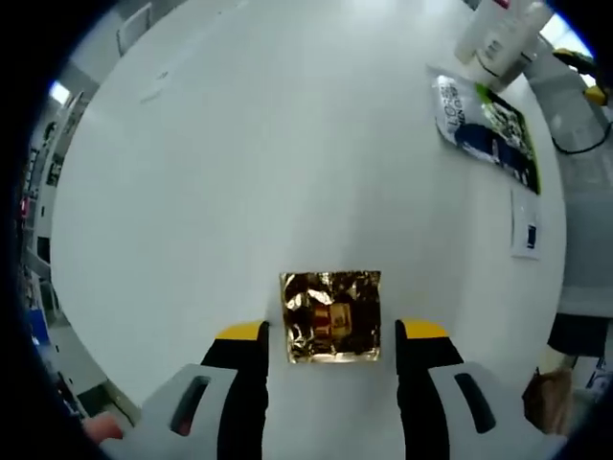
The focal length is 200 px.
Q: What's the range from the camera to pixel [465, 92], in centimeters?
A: 13 cm.
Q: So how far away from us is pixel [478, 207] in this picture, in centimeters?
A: 13 cm.
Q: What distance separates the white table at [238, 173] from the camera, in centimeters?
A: 13 cm.
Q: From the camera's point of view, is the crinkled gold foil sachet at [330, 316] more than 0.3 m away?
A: No.
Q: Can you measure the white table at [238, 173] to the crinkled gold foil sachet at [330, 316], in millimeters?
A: 114 mm.
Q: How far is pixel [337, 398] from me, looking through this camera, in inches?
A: 5 in.
